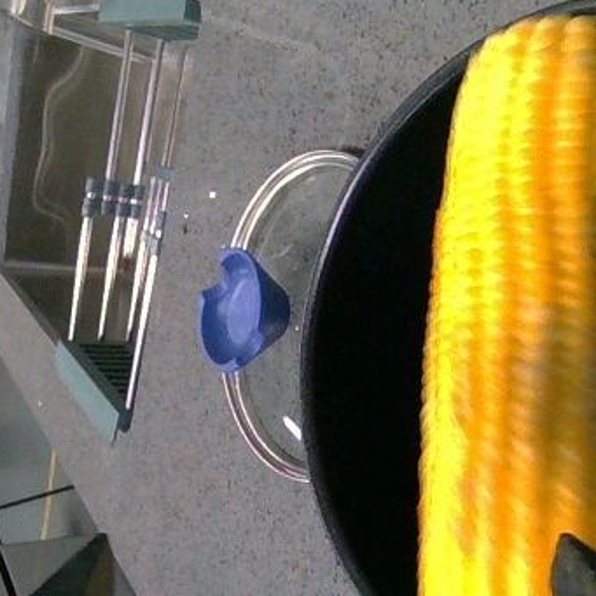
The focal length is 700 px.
In a horizontally flipped, selfie-style version of this photo, is the corn on the left or right?
[A] left
[B] right
-> [A] left
To push the corn toward the gripper, which side of it should your hand go on, left or right, as seen from the camera?
[A] right
[B] left
-> [A] right
